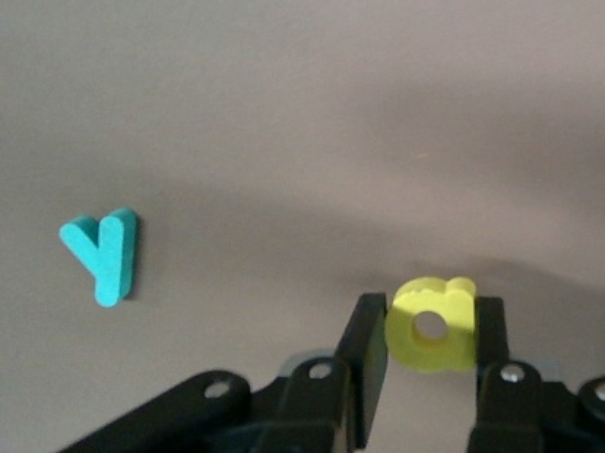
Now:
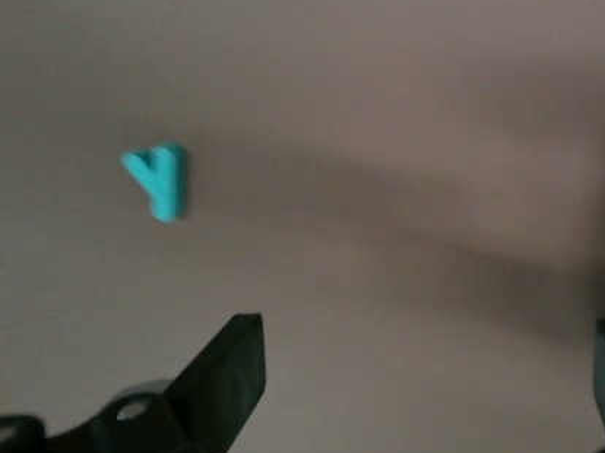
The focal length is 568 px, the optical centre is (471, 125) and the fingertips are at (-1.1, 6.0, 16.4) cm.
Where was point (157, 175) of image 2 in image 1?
[102, 250]
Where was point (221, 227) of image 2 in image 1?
[179, 311]
